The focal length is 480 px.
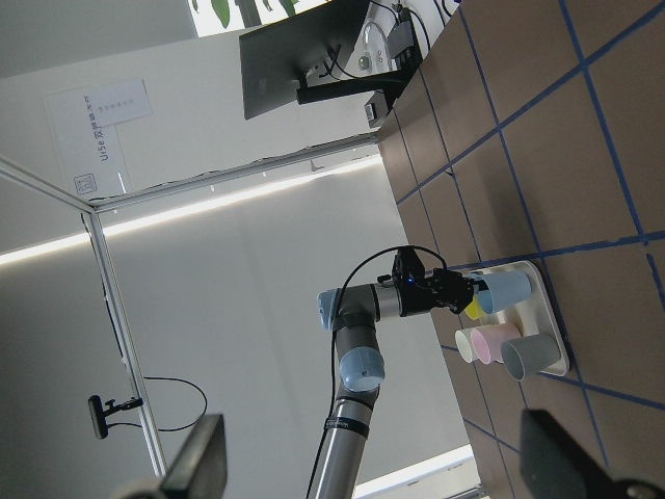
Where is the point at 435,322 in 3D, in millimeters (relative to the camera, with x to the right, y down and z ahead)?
(318, 230, 1518)

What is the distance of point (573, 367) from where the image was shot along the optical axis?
33.66 inches

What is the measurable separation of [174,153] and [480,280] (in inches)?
83.49

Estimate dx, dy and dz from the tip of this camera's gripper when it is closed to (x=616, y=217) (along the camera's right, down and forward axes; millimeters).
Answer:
(371, -101, 495)

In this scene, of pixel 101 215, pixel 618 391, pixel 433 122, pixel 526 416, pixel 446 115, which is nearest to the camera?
pixel 526 416

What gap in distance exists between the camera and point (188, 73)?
2.658 m

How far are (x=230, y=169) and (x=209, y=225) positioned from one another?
109.7 centimetres

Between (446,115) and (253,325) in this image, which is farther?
(253,325)

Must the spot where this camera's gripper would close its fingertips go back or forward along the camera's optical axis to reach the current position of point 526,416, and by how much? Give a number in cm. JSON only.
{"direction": "back", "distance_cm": 1.9}

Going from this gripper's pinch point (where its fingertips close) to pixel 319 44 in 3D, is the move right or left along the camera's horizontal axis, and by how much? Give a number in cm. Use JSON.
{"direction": "left", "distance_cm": 4.9}

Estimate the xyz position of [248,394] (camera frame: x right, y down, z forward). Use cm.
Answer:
(-44.4, 75.1, 250.4)

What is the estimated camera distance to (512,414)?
1151 mm

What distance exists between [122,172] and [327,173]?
1.096 metres

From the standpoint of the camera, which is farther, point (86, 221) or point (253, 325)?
point (253, 325)

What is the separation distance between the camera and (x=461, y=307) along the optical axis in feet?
2.908

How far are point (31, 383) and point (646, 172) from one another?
269.1cm

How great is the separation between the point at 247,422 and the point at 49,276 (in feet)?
4.082

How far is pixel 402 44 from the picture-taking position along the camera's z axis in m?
1.305

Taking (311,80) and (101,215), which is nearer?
(311,80)

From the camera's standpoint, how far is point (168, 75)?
264.3cm

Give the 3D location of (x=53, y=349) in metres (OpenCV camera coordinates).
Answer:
(-1.395, 0.497, 2.391)

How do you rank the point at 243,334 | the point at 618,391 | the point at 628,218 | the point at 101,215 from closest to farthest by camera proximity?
the point at 628,218 < the point at 618,391 < the point at 101,215 < the point at 243,334

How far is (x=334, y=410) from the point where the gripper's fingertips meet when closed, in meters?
0.740

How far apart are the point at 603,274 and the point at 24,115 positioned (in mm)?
2822

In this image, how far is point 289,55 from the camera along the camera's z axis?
1.174m

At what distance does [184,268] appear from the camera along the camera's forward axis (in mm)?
2517

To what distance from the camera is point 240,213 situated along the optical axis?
2573mm
